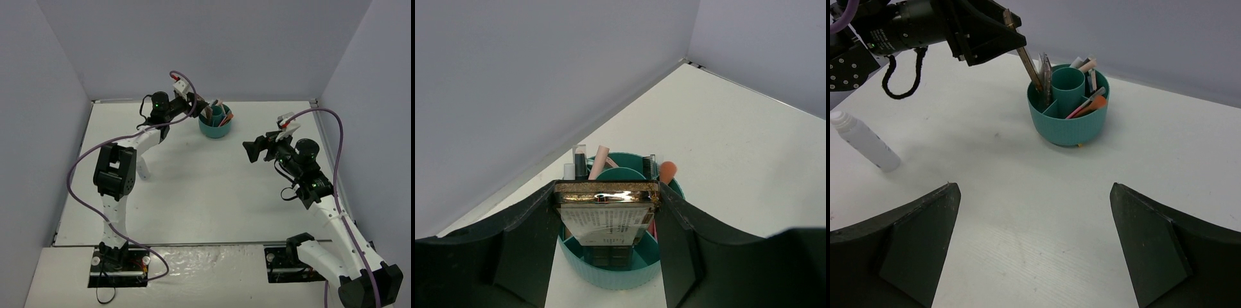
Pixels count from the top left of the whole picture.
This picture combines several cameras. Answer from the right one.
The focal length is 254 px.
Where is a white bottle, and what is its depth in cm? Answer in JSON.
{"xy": [863, 142], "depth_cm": 45.2}
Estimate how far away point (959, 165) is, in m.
0.511
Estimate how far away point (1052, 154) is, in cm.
49.5
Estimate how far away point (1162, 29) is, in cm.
49.2
